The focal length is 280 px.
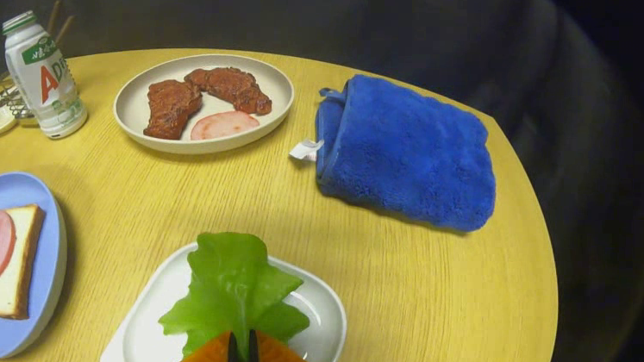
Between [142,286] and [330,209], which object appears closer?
[142,286]

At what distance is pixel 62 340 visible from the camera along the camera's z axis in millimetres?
97

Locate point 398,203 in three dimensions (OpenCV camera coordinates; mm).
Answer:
(66, 20, 231)

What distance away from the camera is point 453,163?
0.767 ft

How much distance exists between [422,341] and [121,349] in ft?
0.723

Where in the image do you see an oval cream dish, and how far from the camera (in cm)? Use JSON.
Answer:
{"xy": [129, 114], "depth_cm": 25.4}

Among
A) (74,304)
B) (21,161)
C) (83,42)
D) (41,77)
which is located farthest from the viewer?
(83,42)

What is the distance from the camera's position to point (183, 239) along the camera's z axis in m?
0.188

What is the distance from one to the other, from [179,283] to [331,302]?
0.347 feet

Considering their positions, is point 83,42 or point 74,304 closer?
point 74,304

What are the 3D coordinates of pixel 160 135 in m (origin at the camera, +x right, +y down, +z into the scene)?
(-0.153, -0.057, 0.237)

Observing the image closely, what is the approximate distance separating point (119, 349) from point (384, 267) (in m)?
0.209

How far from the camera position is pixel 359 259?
21.2 cm

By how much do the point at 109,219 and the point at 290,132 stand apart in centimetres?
20.9

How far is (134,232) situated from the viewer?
180 mm

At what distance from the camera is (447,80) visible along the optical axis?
1.781 feet

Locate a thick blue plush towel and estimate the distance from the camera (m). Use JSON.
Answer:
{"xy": [409, 152], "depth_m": 0.226}

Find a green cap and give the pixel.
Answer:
(19,21)

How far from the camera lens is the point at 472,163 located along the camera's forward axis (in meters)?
0.236

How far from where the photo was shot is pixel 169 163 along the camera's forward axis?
0.238 metres

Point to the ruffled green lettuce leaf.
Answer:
[234,290]

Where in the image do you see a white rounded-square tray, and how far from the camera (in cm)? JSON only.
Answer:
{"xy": [142, 346], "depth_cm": 11.8}
